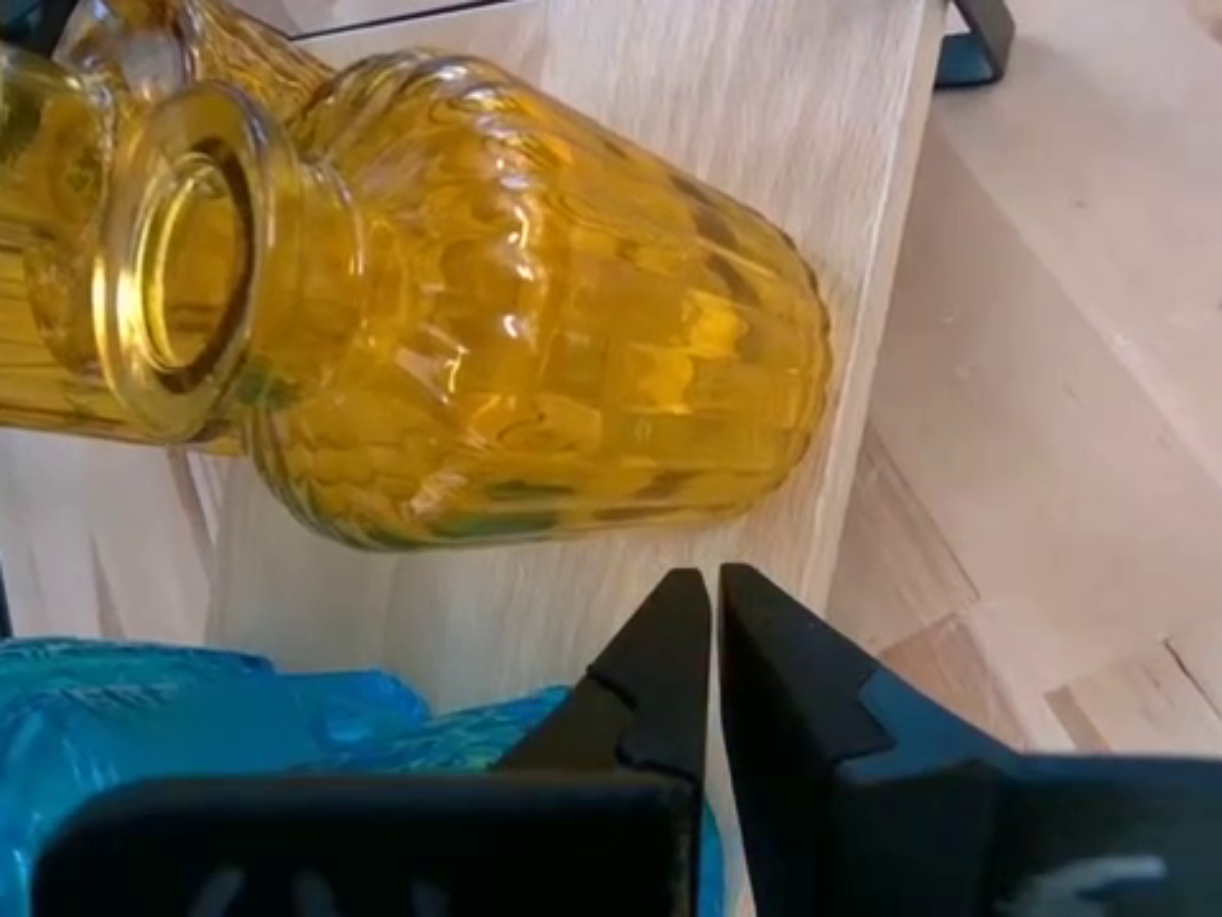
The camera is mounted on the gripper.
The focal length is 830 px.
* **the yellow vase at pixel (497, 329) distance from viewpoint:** 8.1 centimetres
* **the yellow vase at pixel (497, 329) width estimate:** 5.3 centimetres
